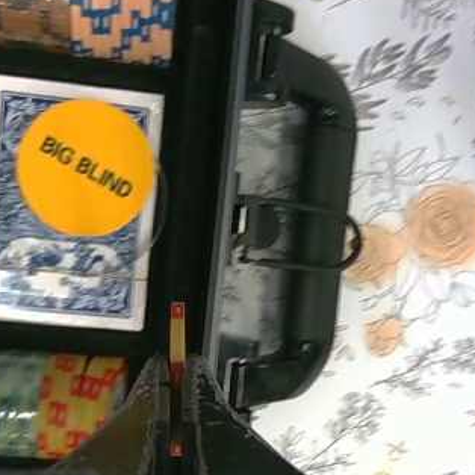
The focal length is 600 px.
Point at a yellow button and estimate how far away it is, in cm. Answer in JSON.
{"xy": [83, 165], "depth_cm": 20.8}
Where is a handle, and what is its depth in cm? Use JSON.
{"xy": [289, 74], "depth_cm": 21.7}
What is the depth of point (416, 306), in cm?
27.3
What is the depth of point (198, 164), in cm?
21.2
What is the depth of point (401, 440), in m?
0.278
